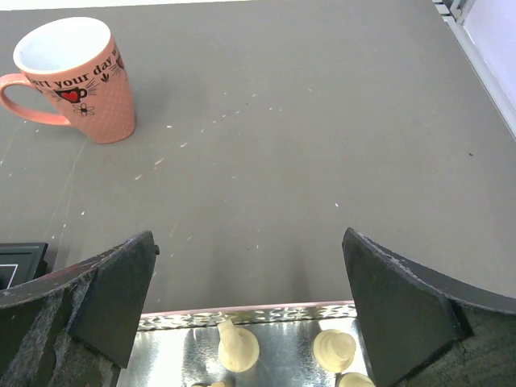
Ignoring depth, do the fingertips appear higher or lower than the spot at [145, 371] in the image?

Higher.

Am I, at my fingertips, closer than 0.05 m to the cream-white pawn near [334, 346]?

No.

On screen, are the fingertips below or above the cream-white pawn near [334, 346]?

Above.

